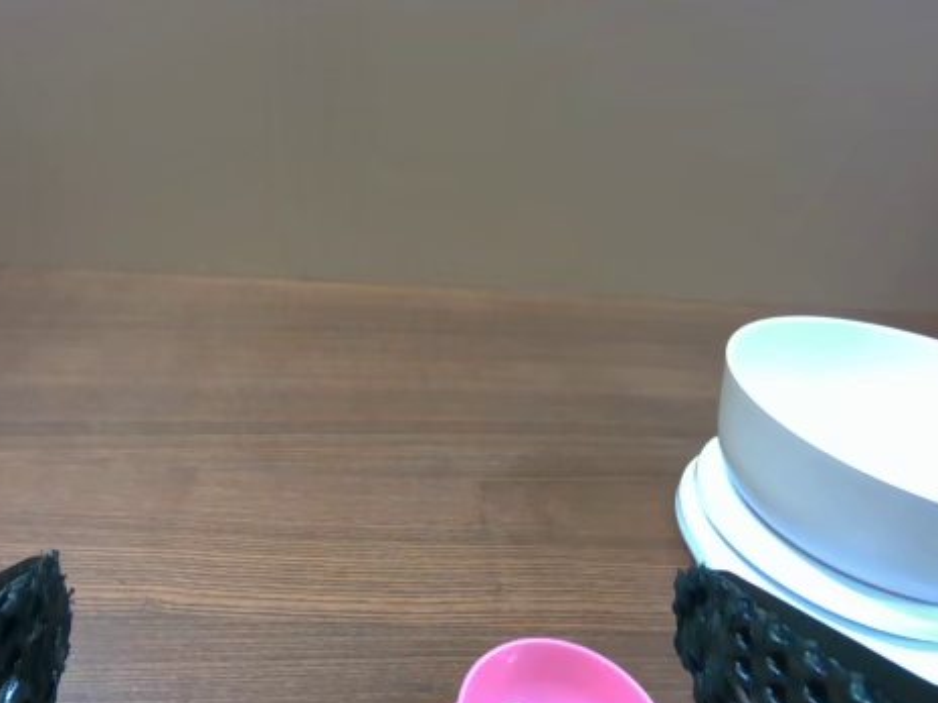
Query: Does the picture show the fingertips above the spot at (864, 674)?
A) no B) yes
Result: B
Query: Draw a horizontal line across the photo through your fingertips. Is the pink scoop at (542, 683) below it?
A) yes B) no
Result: A
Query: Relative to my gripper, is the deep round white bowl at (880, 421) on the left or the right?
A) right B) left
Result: A
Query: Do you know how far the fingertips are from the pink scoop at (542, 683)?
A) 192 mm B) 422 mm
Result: A
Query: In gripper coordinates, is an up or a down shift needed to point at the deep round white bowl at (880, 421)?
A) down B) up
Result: A
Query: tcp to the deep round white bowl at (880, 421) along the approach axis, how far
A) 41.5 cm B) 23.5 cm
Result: B
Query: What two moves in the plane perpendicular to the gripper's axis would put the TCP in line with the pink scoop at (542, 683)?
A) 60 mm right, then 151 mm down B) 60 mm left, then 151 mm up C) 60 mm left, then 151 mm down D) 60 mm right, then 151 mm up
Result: A
